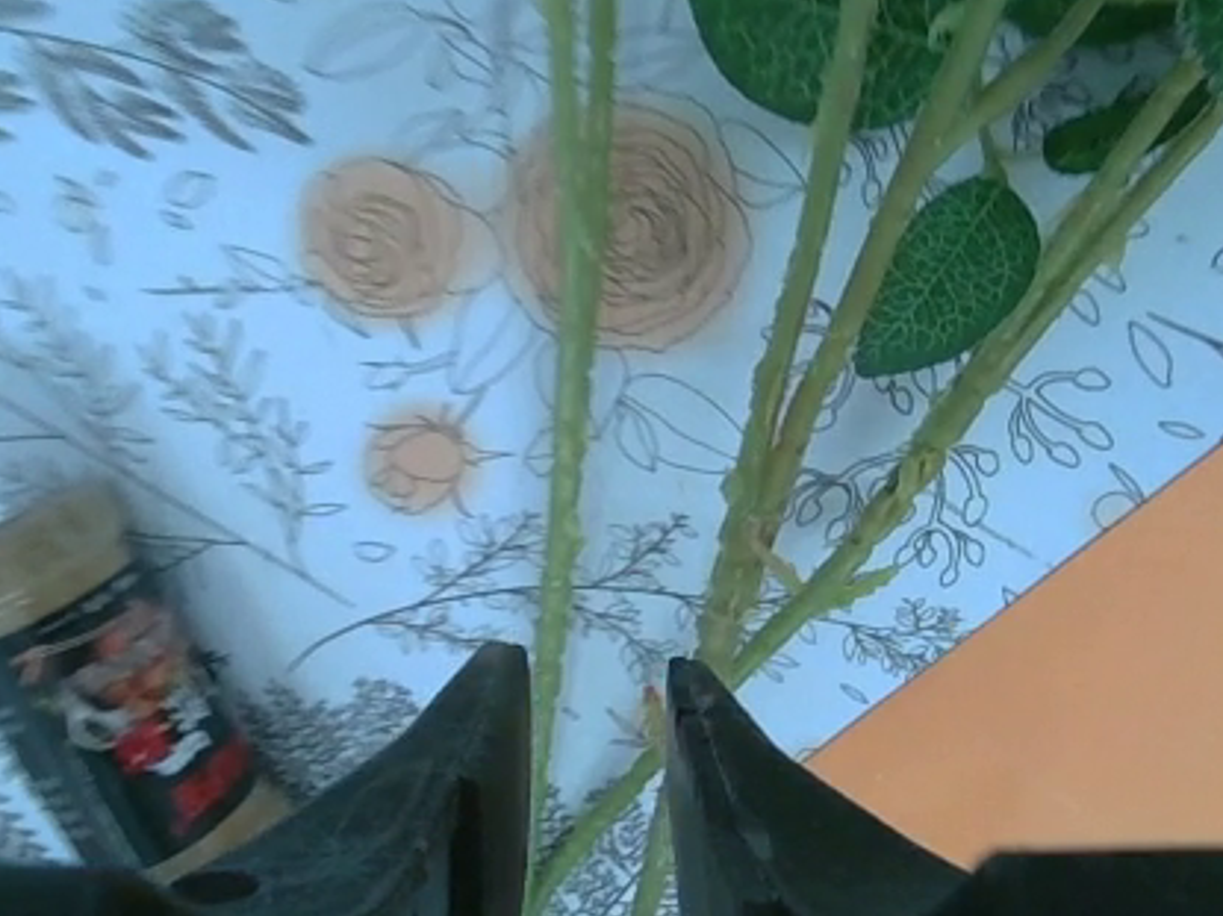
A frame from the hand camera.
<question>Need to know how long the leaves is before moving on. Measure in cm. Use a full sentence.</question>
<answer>Lengthwise, the leaves comes in at around 3.2cm.</answer>
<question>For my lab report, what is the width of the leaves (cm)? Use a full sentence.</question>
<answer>The real-world width of the leaves is close to 1.7cm.</answer>
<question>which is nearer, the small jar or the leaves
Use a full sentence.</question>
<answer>Out of the small jar and the leaves, closest to the camera is the leaves.</answer>
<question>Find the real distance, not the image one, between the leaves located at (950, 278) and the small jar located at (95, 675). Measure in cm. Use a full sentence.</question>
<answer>Taking depth into account, the leaves and the small jar are 15.6cm apart.</answer>
